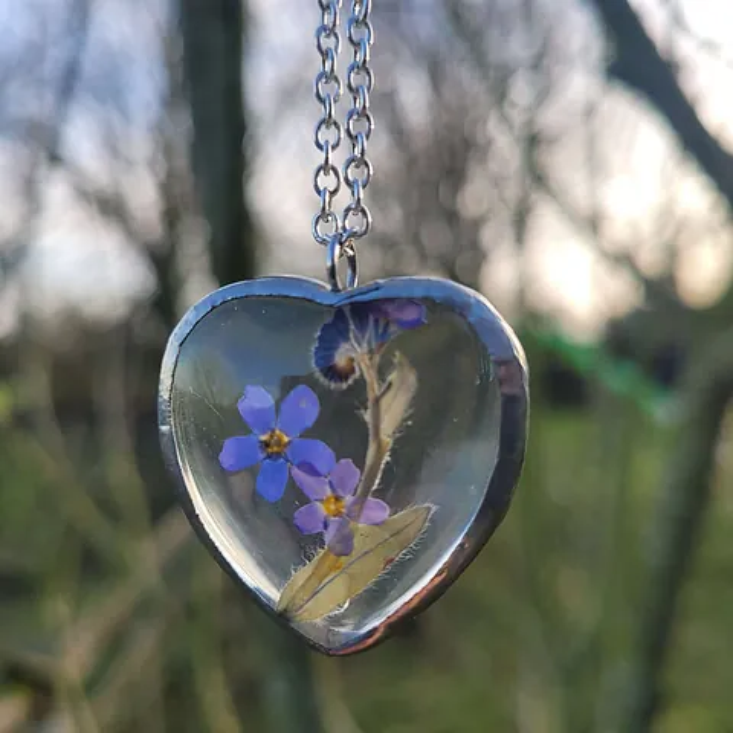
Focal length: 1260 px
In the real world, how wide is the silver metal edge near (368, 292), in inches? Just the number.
1.1
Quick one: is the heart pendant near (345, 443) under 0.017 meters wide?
nope
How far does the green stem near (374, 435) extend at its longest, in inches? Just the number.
0.5
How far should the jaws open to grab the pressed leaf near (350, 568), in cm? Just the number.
0.4
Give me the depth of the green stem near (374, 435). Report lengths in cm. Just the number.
9.4
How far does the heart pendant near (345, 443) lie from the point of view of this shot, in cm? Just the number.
9.4
